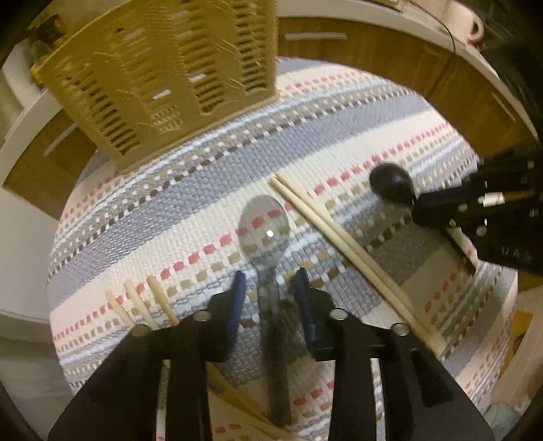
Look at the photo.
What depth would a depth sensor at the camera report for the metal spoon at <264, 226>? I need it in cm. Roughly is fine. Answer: roughly 14cm
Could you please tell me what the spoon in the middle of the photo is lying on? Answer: The spoon in the middle is lying on a woven mat.
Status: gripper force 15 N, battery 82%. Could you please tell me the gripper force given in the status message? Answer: The gripper force is given as 15 N.
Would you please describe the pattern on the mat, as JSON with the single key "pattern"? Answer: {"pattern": "striped"}
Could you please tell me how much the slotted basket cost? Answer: I'm sorry, but the basket's price can't be told from this photo.
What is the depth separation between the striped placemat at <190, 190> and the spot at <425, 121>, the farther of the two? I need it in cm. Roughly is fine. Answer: roughly 3cm
